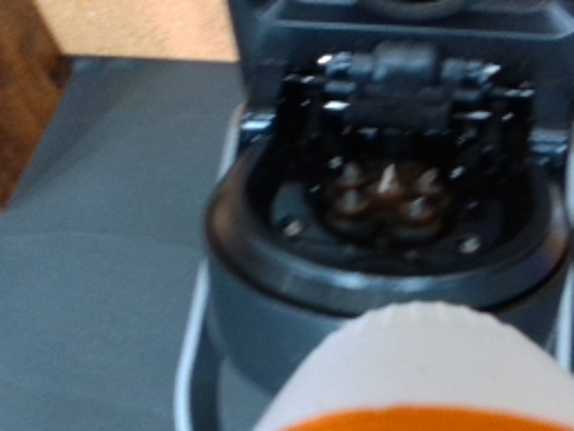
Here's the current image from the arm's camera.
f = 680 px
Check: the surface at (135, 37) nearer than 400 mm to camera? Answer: Nope
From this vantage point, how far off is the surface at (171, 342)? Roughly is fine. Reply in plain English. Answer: It's about 489 mm away.
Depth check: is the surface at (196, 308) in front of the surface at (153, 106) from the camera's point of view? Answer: Yep
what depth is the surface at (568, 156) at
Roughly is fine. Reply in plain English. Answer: Close to 217 mm.
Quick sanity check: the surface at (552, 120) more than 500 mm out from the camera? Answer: Nope
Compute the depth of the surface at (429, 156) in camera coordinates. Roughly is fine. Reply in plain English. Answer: Roughly 227 mm from the viewpoint.
